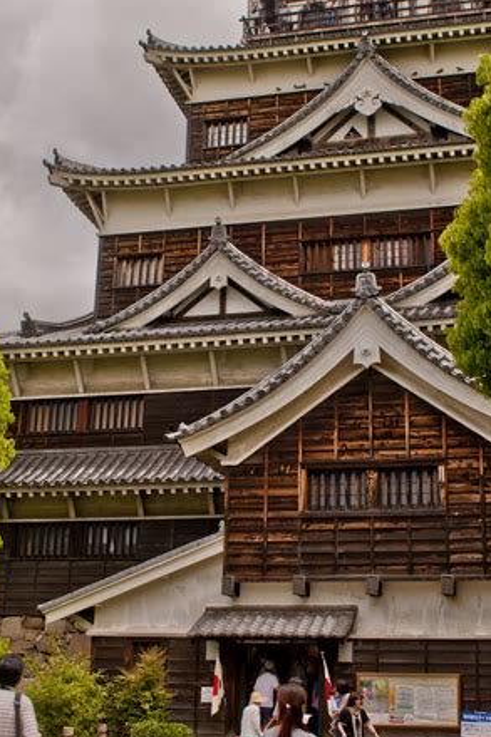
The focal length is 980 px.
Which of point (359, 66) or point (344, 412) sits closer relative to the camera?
point (344, 412)

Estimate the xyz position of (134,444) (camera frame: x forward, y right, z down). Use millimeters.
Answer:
(24168, -2669, 1830)

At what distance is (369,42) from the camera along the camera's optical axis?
26.2 metres

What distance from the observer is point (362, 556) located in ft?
58.8

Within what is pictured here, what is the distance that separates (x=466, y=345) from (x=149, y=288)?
16.8 meters

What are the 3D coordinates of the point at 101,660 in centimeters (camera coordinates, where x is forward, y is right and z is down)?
(1951, -275, 559)

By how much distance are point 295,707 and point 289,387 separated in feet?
38.6

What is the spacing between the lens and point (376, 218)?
992 inches

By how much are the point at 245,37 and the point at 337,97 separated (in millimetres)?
5301

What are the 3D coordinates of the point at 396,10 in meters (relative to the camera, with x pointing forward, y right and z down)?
(29.20, 4.61, -10.98)

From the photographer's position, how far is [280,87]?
93.6 feet

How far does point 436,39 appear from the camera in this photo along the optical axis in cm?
2695

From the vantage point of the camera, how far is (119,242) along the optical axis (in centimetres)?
2747

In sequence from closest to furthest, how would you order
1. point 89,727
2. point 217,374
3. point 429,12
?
point 89,727, point 217,374, point 429,12

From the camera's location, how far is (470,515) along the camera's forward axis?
682 inches

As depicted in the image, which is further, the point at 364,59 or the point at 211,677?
the point at 364,59

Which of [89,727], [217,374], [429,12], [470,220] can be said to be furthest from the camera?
[429,12]

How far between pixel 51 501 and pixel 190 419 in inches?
145

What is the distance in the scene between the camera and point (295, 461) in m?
18.4

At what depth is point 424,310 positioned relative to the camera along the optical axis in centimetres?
2158

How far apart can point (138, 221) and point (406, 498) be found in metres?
13.0

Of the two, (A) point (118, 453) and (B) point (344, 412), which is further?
(A) point (118, 453)

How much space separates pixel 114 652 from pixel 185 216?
483 inches
